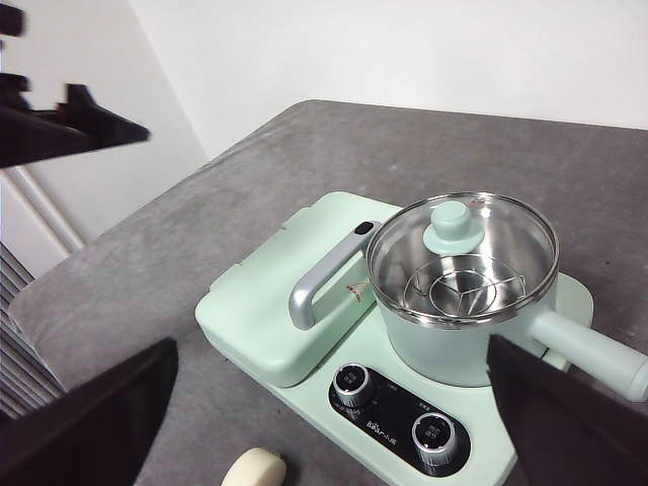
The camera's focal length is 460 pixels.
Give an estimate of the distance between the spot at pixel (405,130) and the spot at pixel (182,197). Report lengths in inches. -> 17.9 inches
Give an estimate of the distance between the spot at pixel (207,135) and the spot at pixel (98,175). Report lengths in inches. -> 14.7 inches
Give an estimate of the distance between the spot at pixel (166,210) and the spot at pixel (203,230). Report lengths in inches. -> 5.4 inches
